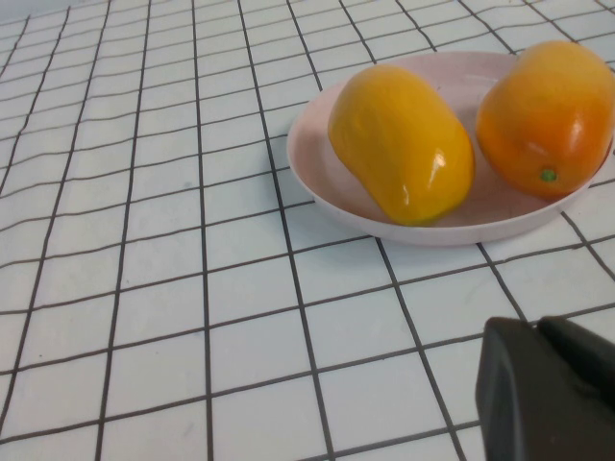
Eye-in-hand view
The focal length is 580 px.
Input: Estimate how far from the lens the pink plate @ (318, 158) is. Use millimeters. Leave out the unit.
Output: 369
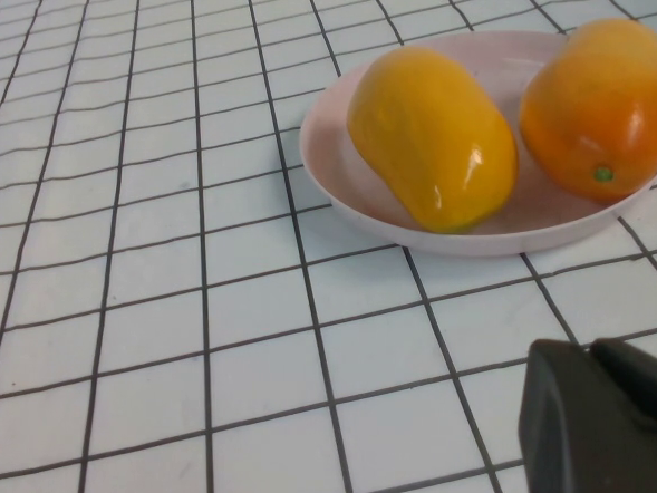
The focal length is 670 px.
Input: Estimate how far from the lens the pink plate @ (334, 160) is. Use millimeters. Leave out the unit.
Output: 366
